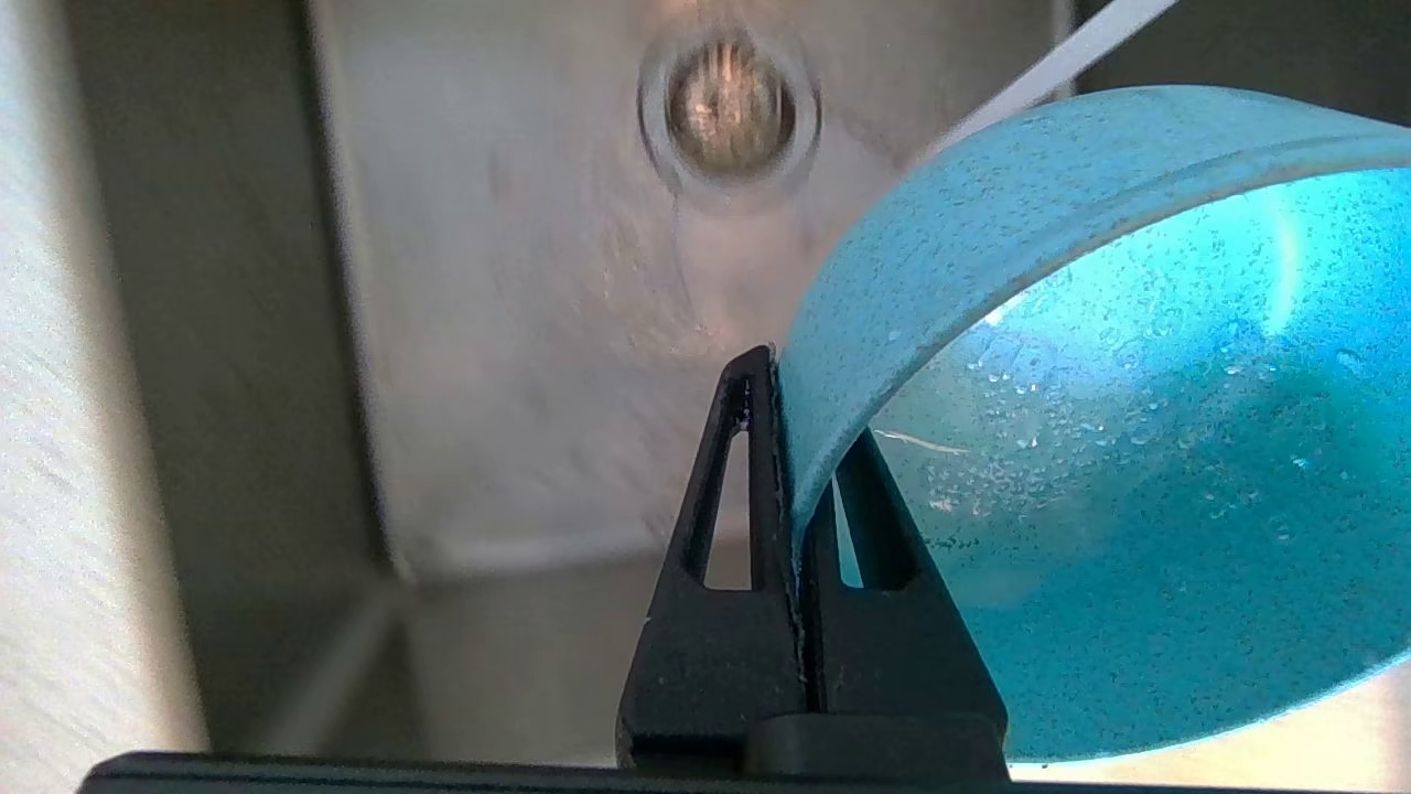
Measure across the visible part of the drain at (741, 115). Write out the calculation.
Actual size: about 11.3 cm
Edge pixels: (639, 115), (818, 115)
Apparent size = 818 - 639 = 179 px
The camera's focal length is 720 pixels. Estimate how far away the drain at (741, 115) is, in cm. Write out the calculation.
Distance from the camera = focal length * actual size / apparent size = 720 * 11.3 / 179 = 45.5 cm
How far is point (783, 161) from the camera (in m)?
0.455
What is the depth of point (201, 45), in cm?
28.3
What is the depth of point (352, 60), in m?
0.400
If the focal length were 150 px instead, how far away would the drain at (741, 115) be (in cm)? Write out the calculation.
Distance from the camera = focal length * actual size / apparent size = 150 * 11.3 / 179 = 9.5 cm
